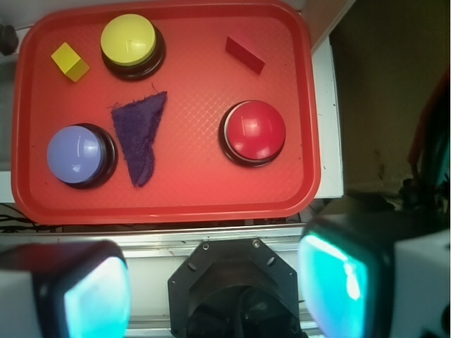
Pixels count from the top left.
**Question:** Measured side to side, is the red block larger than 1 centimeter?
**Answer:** yes

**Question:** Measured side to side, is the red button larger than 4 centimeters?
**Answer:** yes

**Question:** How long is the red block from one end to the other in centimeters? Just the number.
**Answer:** 5.8

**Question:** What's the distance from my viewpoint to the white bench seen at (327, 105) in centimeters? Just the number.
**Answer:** 32.8

